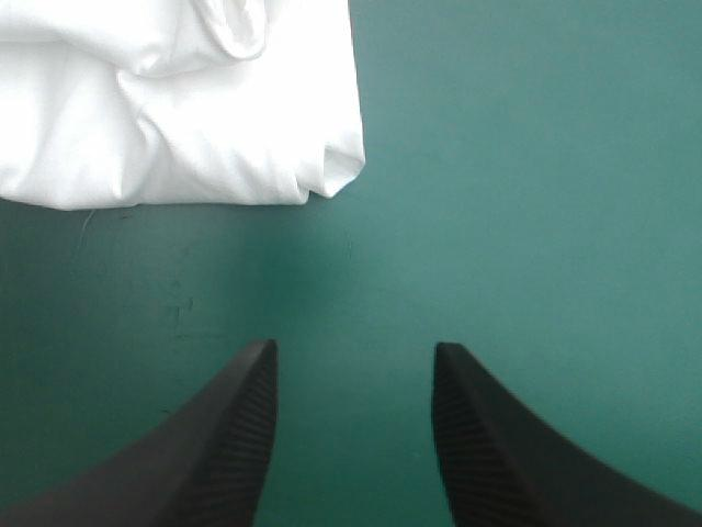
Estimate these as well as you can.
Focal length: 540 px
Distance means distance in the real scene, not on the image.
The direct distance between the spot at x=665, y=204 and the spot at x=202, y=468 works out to 28.8 cm.
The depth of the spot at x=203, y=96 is 22.1 cm.
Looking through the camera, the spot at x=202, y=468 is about 7.1 cm away.
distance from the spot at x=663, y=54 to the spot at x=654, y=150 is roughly 4.9 cm
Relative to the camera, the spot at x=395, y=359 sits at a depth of 26.9 cm.
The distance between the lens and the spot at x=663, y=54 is 28.1 cm.
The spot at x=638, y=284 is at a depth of 28.8 cm.
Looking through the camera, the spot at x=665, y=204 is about 28.8 cm away.
